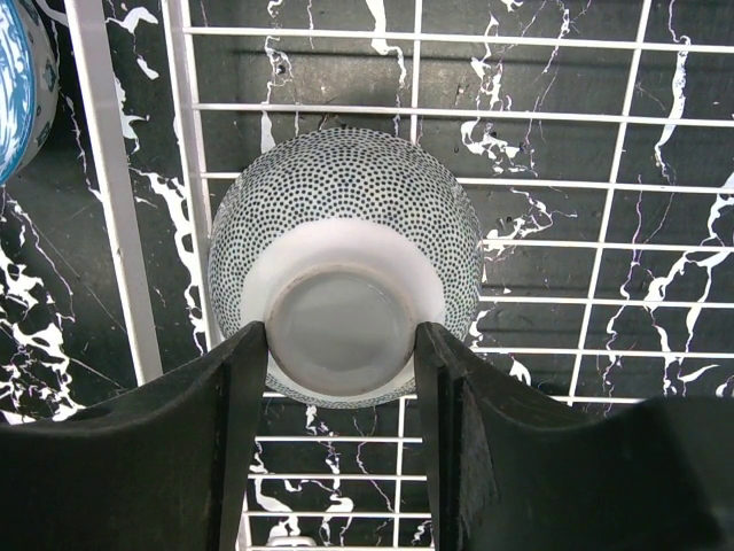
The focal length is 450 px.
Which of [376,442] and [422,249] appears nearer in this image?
[422,249]

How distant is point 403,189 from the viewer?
0.479ft

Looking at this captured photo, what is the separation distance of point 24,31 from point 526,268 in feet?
0.78

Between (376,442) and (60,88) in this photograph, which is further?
(376,442)

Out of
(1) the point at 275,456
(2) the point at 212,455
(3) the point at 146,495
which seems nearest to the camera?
(3) the point at 146,495

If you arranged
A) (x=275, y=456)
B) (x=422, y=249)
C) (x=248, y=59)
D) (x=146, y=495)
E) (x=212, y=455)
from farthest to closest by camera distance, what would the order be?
(x=275, y=456), (x=248, y=59), (x=422, y=249), (x=212, y=455), (x=146, y=495)

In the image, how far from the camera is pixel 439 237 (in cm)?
14.8

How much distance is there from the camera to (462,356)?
10.9 centimetres

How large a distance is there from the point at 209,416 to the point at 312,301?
0.05 m

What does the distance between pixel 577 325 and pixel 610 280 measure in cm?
3.1

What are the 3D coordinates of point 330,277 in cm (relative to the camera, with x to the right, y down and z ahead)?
(-1.1, -0.1, 13.4)

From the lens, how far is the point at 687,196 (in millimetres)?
232

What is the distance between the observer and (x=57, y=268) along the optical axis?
9.52 inches

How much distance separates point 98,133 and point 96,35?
24 millimetres

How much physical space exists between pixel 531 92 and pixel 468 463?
18.6 cm

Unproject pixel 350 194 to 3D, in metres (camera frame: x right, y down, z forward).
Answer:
(-0.005, -0.027, 0.142)

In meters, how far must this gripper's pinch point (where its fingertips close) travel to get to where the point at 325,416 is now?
0.15

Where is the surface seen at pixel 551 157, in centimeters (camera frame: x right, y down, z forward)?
(9.1, -6.1, 22.4)

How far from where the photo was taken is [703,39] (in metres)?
0.20

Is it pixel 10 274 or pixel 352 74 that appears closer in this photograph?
pixel 352 74

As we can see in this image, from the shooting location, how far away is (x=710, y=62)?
0.685ft

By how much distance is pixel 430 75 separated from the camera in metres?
0.21

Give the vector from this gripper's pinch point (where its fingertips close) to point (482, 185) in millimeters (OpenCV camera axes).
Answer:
(66, -65, 79)

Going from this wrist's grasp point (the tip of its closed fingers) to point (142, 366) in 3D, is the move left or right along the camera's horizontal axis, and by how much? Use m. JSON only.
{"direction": "left", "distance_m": 0.062}

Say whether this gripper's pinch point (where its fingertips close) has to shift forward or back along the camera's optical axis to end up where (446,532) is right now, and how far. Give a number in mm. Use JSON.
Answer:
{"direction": "back", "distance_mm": 39}

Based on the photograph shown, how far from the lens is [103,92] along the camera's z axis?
0.376 ft

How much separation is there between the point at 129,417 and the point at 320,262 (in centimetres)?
7.5
